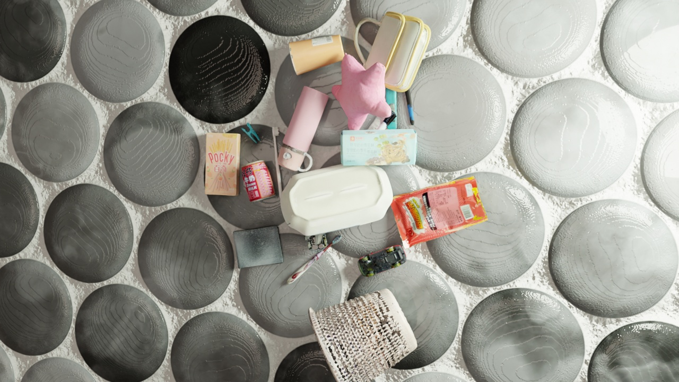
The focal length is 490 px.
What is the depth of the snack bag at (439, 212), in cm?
113.3
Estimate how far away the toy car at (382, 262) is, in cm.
116.7
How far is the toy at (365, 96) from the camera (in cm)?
110.6
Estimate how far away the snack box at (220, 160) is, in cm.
123.1
